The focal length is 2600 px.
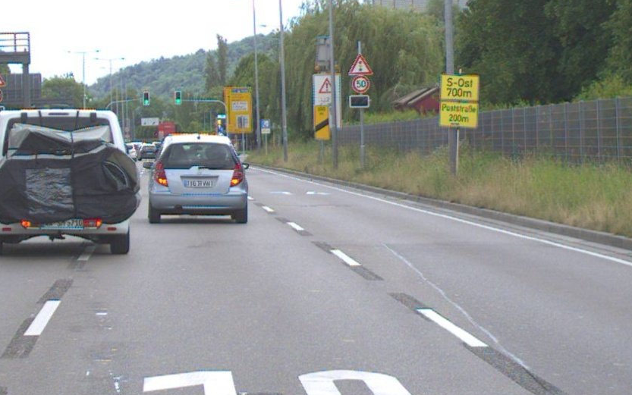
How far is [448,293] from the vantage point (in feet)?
82.3

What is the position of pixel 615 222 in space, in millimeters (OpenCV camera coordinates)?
(4387, 365, 38117)

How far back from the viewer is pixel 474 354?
59.3 ft

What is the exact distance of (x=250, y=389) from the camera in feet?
51.3

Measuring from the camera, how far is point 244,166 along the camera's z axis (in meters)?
45.1

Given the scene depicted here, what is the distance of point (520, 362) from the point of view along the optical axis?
17.5m

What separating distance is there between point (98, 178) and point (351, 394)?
1585 centimetres

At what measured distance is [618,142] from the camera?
56958mm

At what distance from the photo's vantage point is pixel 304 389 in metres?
15.7

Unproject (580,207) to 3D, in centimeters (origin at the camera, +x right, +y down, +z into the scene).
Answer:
(421, 16, 4149)

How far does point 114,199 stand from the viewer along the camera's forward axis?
102 feet

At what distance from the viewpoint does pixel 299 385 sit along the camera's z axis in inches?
627

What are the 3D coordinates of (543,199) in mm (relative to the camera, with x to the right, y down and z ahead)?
(4012, 27, 45882)
